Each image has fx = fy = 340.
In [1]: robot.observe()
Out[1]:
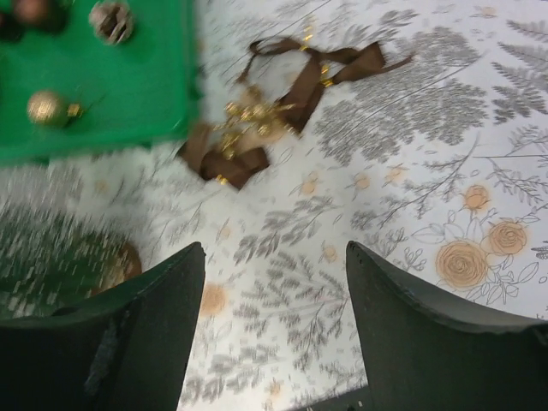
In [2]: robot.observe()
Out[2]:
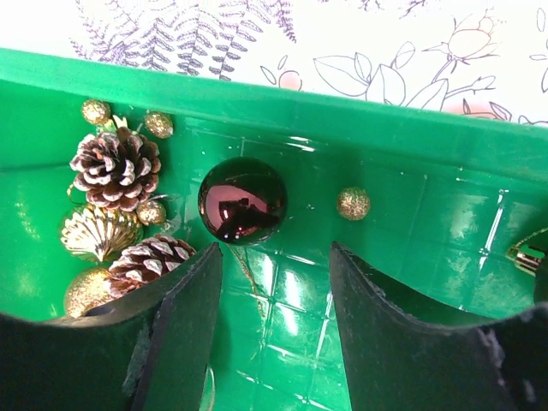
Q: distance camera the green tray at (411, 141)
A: 3.1 inches
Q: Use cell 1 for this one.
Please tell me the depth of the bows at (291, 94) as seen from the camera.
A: 11.5 inches
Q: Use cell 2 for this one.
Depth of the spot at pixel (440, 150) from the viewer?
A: 3.0 inches
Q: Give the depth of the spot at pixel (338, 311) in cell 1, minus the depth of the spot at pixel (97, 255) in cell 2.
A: 5.0 inches
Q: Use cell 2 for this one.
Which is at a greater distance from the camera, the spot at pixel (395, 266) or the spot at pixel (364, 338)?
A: The spot at pixel (395, 266)
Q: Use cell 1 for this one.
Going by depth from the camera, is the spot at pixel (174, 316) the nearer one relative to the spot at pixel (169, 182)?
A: Yes
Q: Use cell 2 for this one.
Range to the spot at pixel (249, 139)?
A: 6.0 inches
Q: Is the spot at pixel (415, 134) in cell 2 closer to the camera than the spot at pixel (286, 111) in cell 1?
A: Yes
